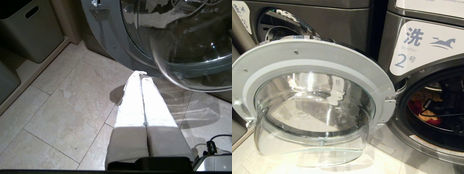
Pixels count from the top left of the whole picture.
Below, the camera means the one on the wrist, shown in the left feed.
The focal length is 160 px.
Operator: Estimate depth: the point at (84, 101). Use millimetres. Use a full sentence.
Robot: Looking through the camera, the point at (84, 101) is about 875 millimetres away.
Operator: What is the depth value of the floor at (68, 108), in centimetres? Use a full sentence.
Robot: Looking through the camera, the floor at (68, 108) is about 86.0 centimetres away.
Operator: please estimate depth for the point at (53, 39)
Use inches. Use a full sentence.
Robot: The distance from the camera to the point at (53, 39) is 38.6 inches.
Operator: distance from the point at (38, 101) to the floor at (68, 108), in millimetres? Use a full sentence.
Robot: The actual distance between the point at (38, 101) and the floor at (68, 108) is close to 179 millimetres.
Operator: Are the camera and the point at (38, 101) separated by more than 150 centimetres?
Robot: no
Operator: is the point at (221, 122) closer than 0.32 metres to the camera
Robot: no
